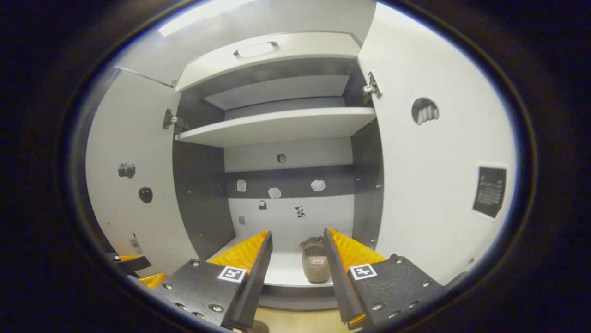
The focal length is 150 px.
The actual distance between the spot at (181,107) and the spot at (228,113) is close to 25 cm.
The distance separating the spot at (296,254) and the spot at (184,222) is roughly 37 cm.
The spot at (225,189) is at a depth of 54 cm.
From where the picture was taken, the spot at (184,222) is about 29 cm away.
The photo places the spot at (296,254) at a depth of 44 cm.
The estimated depth of the spot at (287,210) from the camera is 52 cm.
